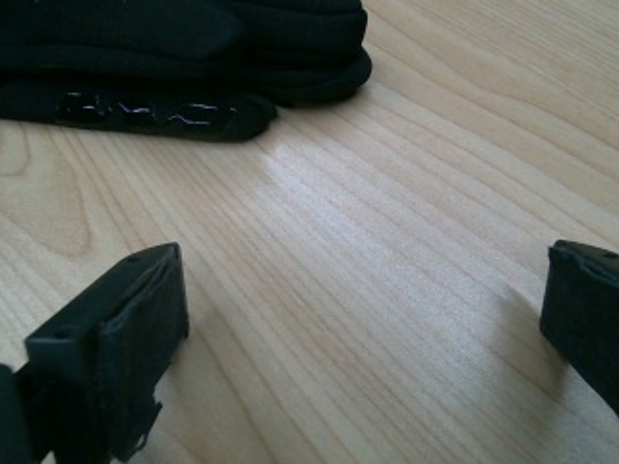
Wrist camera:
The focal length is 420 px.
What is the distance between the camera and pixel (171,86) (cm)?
13.0
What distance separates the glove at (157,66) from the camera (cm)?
12.4
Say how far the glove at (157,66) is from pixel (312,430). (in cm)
10.7
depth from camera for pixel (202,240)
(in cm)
11.2
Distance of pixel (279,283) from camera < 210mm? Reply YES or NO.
YES
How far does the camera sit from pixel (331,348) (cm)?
9.8
